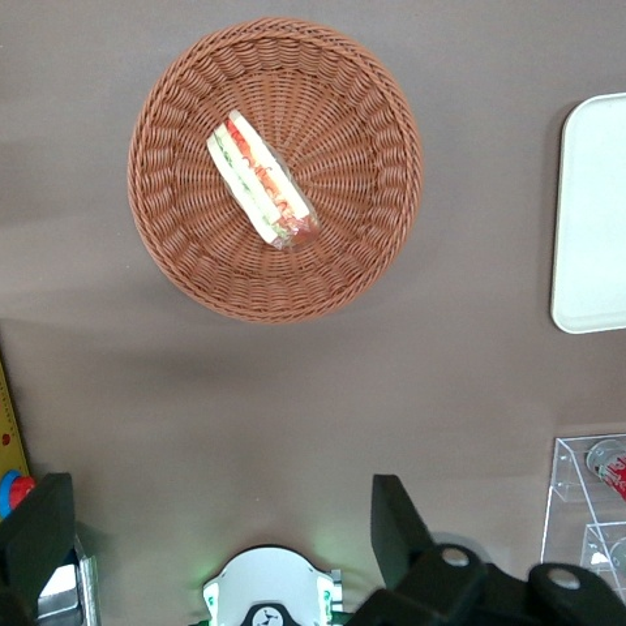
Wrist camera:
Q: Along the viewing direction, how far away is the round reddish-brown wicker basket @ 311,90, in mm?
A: 514
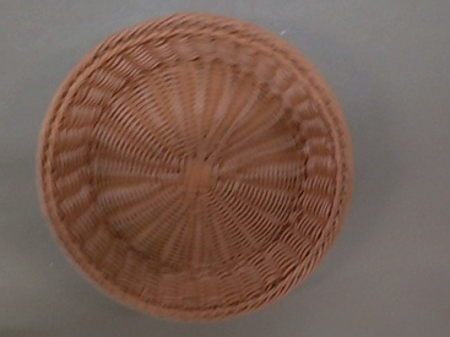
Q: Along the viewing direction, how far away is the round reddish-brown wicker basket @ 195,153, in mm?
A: 478
